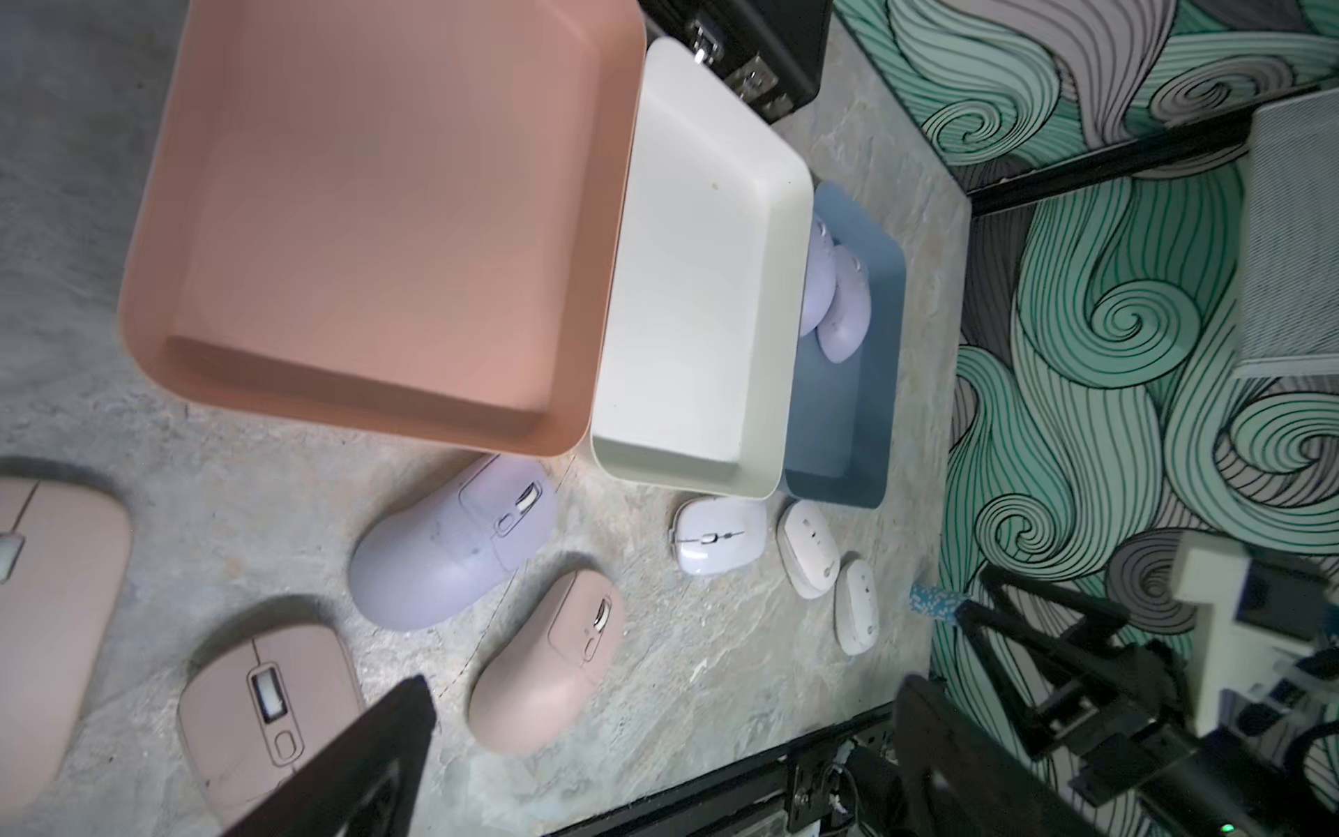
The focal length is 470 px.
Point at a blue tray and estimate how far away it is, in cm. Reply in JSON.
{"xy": [839, 437], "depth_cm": 51.6}
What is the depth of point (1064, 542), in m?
0.655
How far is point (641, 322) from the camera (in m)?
0.341
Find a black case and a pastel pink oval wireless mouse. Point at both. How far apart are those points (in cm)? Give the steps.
Black case: at (760, 42), depth ≈ 33.4 cm
Pastel pink oval wireless mouse: at (537, 684), depth ≈ 26.5 cm
Gap across the image ≈ 41.8 cm
Depth gap = 33.4 - 26.5 = 6.9 cm
Distance = sqrt(gap across the image^2 + depth gap^2) = sqrt(41.8^2 + 6.9^2) = 42.4 cm
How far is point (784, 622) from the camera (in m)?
0.461
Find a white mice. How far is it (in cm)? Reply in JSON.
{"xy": [858, 608], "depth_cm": 50.6}
